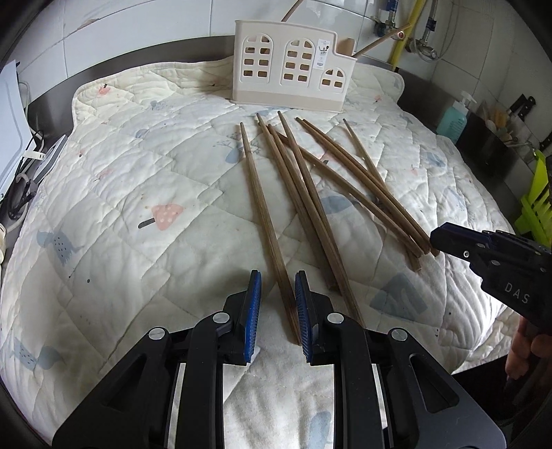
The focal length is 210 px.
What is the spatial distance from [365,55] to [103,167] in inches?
22.46

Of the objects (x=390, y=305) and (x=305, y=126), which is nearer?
(x=390, y=305)

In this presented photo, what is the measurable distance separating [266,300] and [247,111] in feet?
0.87

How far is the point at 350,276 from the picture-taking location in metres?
0.14

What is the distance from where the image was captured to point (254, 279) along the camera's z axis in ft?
0.36

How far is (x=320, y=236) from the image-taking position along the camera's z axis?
0.507ft

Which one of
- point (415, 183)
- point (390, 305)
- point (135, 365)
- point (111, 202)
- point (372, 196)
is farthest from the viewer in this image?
point (415, 183)

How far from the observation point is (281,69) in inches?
10.13

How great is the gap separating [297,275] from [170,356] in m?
0.08

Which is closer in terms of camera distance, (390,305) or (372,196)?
(390,305)

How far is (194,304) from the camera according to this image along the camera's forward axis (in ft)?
0.37

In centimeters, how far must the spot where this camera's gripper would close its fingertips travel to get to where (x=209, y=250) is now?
4.9

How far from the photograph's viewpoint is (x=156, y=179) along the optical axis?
0.17 m

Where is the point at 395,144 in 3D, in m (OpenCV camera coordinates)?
(0.184, -0.123, 0.281)

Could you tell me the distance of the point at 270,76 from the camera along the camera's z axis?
26.6cm

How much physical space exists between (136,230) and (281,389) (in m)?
0.15

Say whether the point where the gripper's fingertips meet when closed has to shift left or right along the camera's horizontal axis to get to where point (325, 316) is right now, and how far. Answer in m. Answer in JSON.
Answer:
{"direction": "right", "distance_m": 0.019}

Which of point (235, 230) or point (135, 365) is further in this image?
point (235, 230)

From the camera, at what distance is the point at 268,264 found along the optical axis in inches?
5.44

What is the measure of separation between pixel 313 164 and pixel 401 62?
0.52 m

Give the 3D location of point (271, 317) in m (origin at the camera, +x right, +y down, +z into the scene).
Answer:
(-0.004, 0.055, 0.117)

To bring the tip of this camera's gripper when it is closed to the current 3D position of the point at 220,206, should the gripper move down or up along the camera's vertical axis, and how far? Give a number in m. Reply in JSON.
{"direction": "up", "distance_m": 0.048}

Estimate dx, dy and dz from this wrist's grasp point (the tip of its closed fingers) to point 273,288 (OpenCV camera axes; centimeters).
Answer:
(-0.2, 0.6, -0.2)

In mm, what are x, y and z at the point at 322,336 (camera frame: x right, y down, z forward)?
(17, 43, 72)

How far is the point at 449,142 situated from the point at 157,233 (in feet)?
1.81

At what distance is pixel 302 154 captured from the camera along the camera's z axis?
21.7cm

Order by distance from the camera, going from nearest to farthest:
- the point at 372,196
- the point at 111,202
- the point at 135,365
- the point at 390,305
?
the point at 135,365
the point at 390,305
the point at 111,202
the point at 372,196
